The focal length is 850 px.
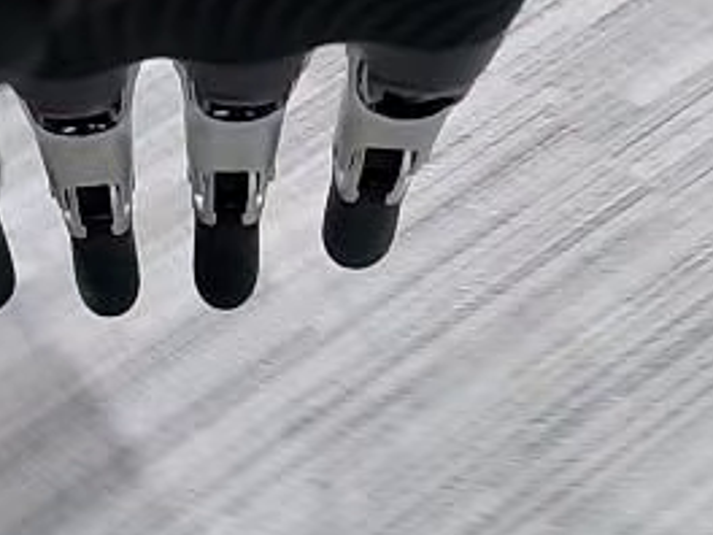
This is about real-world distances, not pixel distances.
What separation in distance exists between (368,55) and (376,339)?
1.961ft

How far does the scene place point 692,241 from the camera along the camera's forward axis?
2.549 feet

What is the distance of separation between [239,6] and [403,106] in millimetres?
54

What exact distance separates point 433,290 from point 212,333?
0.185 meters

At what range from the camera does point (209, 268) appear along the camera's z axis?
0.211 m

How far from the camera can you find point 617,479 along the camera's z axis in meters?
0.661

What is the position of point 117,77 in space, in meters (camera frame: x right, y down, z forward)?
(-0.038, -0.030, 0.136)

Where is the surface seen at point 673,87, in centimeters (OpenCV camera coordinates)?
(26.5, -14.9, 86.5)

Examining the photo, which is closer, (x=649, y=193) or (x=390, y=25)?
(x=390, y=25)

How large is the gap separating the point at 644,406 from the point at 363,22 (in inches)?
25.12

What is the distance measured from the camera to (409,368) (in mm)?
701

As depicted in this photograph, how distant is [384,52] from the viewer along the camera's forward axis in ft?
0.384

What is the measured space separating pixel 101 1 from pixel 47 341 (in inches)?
26.07

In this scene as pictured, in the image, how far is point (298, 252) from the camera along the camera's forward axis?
755mm

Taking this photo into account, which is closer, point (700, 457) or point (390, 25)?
point (390, 25)

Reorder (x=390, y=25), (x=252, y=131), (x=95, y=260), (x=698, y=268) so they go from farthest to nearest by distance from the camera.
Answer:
1. (x=698, y=268)
2. (x=95, y=260)
3. (x=252, y=131)
4. (x=390, y=25)

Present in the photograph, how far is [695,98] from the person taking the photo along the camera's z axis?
0.860 m

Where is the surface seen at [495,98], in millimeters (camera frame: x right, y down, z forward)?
(117, -147, 853)

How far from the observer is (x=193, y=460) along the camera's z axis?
0.648m

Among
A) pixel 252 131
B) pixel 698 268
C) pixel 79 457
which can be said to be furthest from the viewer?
pixel 698 268

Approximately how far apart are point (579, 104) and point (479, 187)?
4.91 inches

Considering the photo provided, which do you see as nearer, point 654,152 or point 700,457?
point 700,457

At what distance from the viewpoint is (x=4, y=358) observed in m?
0.688
